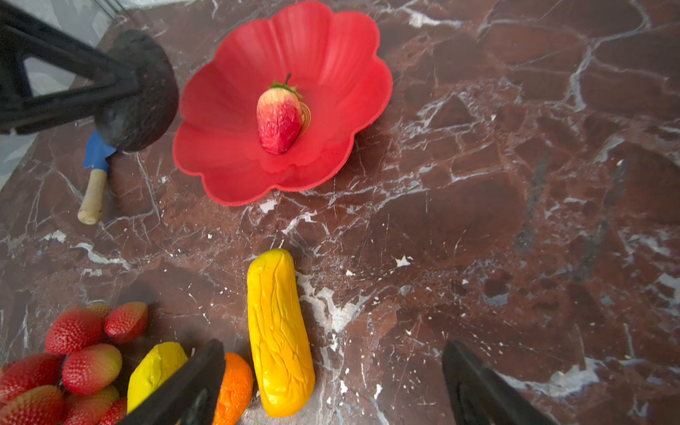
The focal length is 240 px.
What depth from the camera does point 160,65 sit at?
0.187 meters

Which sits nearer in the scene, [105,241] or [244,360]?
[244,360]

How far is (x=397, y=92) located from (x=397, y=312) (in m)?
0.228

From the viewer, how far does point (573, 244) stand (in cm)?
19.2

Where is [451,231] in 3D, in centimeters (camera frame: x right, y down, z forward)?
(11.0, 1.5, 21.8)

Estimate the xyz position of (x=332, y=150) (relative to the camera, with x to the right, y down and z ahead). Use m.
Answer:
(0.001, -0.064, 0.261)

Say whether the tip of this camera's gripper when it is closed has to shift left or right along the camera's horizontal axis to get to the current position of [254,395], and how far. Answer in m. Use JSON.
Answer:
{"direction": "left", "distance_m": 0.068}

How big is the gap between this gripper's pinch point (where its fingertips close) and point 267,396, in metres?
0.120

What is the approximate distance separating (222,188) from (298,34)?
21.2cm

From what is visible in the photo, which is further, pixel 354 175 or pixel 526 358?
pixel 354 175

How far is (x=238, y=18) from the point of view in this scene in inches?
16.54

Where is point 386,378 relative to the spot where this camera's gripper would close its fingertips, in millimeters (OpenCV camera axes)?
(46, 74, 101)

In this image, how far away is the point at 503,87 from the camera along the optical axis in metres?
0.250

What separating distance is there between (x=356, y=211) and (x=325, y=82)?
0.568ft

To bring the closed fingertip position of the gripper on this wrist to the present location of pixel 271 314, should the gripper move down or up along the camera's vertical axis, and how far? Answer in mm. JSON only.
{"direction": "down", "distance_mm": 26}

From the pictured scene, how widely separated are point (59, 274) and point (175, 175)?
0.203 meters

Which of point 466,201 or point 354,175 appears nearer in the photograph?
point 466,201

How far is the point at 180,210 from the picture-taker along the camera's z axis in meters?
0.309

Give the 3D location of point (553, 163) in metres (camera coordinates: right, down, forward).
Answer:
(0.200, -0.043, 0.215)

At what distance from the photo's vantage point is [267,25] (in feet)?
1.013

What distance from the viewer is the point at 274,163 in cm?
29.2

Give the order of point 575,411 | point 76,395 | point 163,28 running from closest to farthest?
1. point 575,411
2. point 76,395
3. point 163,28

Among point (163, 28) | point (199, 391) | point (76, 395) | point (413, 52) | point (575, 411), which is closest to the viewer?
point (199, 391)

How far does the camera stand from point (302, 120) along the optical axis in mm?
282

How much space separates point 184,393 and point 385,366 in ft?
0.559

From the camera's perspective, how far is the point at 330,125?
28.8 centimetres
